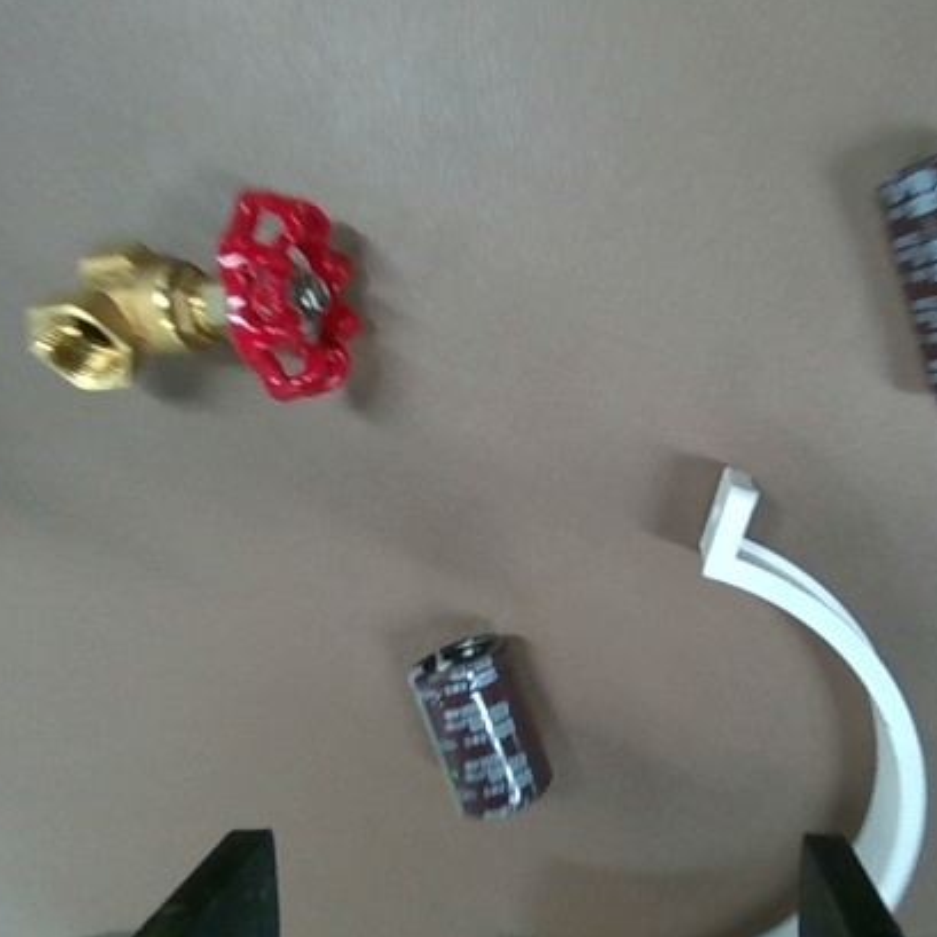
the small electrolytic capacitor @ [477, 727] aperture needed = 2.8 cm
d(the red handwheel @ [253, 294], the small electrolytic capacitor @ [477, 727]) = 12.8 cm
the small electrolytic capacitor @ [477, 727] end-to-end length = 5.2 cm
